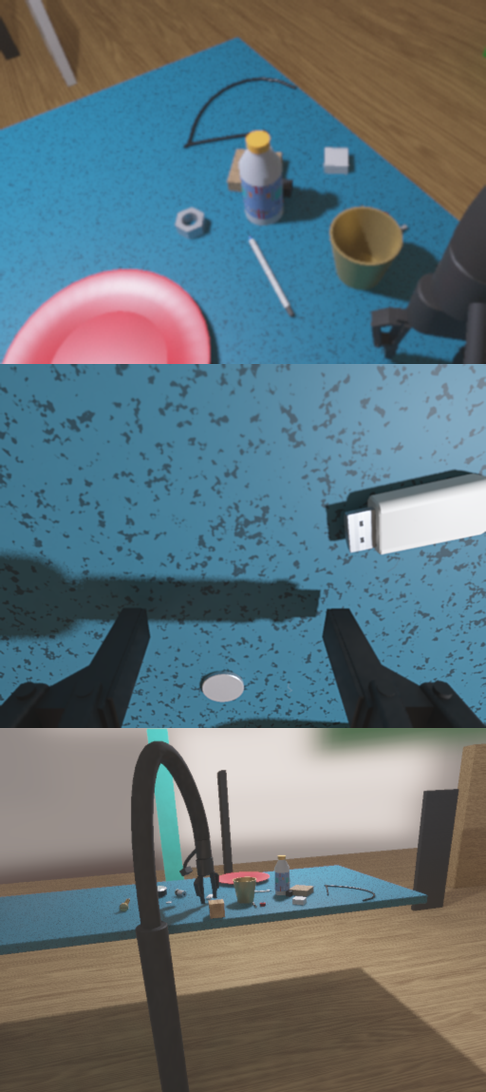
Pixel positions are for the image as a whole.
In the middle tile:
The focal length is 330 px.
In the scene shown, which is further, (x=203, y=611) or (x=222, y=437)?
(x=203, y=611)

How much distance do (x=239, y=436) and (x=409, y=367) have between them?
50mm

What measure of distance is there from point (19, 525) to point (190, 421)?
0.07 meters

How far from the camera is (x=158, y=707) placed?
0.16 meters

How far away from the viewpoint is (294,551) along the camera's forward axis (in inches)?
4.72

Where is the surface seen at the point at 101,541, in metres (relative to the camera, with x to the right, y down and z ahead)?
(-0.049, -0.001, 0.115)

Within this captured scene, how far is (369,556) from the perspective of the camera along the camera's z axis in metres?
0.12

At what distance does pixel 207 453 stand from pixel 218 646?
0.268 ft

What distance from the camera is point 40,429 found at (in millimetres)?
96

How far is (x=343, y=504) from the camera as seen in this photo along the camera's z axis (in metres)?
0.11

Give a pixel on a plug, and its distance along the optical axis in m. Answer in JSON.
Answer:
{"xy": [419, 516], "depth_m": 0.103}

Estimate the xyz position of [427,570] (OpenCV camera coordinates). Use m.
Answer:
(0.070, 0.009, 0.126)

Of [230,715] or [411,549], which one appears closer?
[411,549]

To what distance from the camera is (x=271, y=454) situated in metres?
0.10

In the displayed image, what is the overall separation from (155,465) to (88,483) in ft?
0.07

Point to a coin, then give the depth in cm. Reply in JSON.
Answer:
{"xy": [223, 686], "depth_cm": 15.1}

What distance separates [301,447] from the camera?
101 millimetres

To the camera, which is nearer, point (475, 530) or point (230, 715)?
point (475, 530)

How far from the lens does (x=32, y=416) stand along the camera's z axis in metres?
0.10
